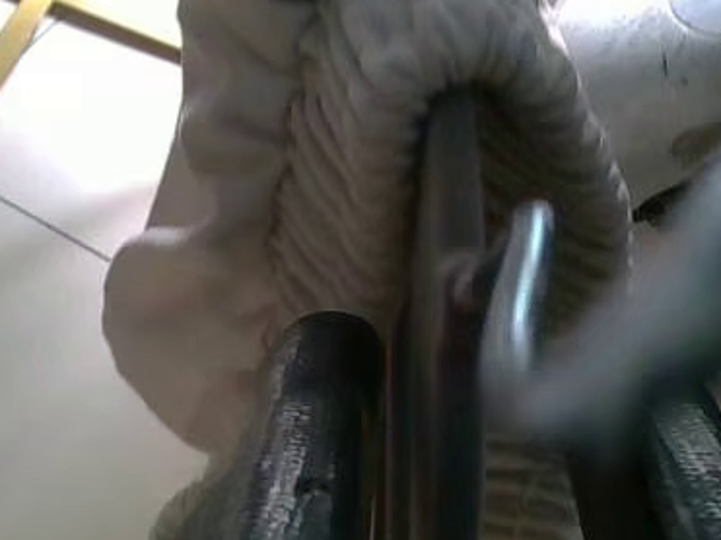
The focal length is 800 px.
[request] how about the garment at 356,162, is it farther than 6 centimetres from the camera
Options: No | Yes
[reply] Yes
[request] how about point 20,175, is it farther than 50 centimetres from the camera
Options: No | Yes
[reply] Yes
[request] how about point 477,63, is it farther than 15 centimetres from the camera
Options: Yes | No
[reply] No
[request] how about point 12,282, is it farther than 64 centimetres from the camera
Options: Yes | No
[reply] Yes
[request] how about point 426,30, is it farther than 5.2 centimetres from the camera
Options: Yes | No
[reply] Yes
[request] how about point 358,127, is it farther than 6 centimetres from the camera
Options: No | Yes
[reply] Yes
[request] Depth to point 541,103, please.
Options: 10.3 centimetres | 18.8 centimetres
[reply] 10.3 centimetres
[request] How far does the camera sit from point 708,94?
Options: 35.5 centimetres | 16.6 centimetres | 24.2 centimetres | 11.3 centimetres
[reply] 24.2 centimetres
